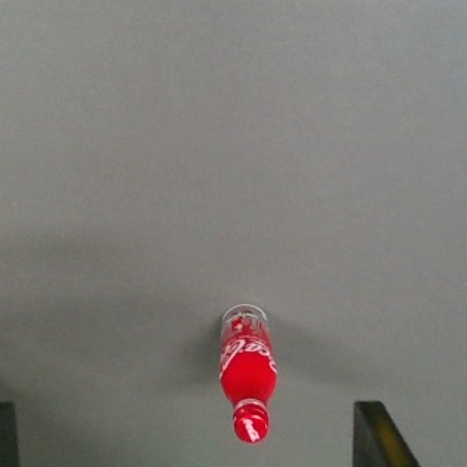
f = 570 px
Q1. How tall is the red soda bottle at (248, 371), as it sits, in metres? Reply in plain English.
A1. It stands 0.185 m high.

